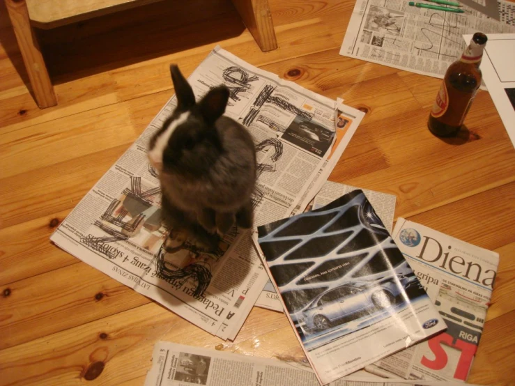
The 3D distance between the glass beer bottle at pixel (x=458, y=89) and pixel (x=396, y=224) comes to 240 mm.
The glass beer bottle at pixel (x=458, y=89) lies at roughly 929 mm from the camera.
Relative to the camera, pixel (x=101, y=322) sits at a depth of 889 mm.
